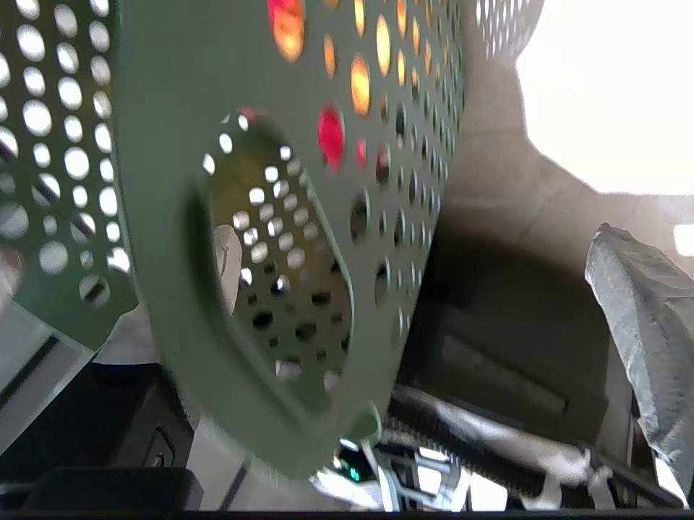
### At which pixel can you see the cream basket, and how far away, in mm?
I can't find the cream basket in this picture.

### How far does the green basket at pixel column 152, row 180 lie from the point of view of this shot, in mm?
about 89 millimetres

